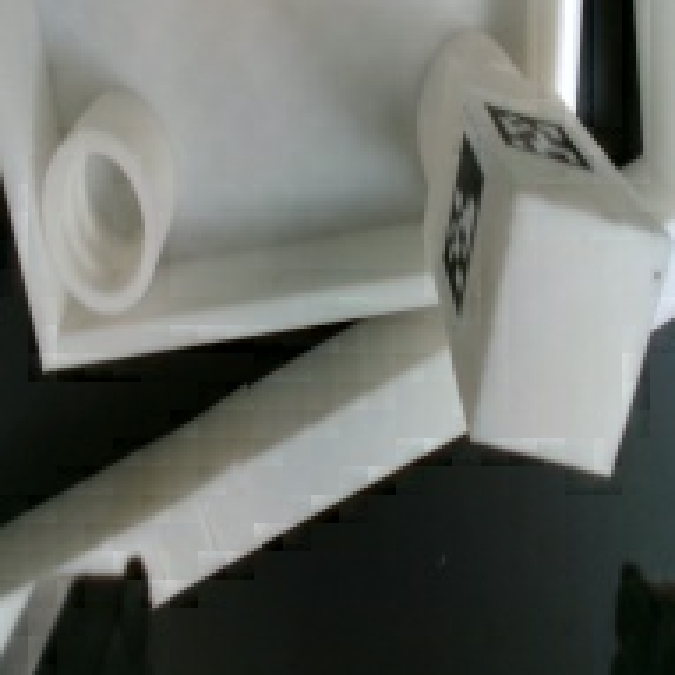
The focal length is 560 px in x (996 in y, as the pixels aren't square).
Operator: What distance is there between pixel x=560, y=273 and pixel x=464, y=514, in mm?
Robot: approx. 142 mm
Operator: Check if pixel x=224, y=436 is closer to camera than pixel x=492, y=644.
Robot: yes
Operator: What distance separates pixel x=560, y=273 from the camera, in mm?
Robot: approx. 103 mm
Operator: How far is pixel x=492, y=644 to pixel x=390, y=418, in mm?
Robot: approx. 107 mm
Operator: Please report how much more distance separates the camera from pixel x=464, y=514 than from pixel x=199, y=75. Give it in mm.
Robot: approx. 54 mm
